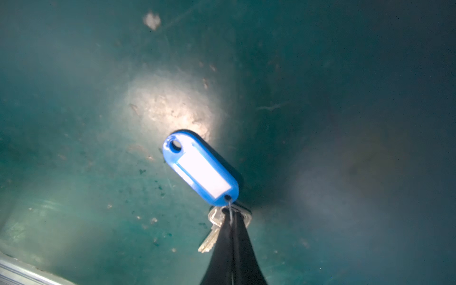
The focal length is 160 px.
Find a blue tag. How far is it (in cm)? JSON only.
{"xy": [201, 170], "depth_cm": 8.4}
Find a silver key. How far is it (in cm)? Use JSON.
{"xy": [211, 233], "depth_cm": 10.8}
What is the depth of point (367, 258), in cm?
10.0
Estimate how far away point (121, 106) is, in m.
0.079
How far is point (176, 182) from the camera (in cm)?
9.4
